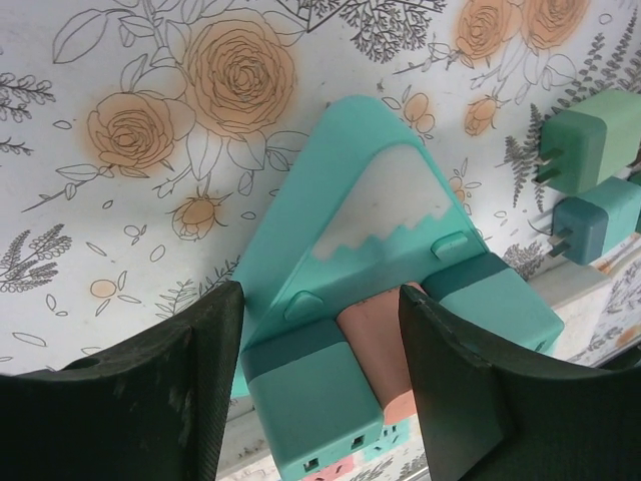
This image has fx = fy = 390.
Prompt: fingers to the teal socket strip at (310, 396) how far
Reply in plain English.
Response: Straight-line range from the fingertips to the teal socket strip at (310, 396): 3.8 centimetres.

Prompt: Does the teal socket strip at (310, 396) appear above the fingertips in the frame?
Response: No.

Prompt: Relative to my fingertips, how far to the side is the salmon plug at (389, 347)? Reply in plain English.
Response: Centering the tool tip on the salmon plug at (389, 347) calls for a sideways translation of 2.6 centimetres to the right.

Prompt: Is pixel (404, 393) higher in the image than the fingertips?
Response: No.

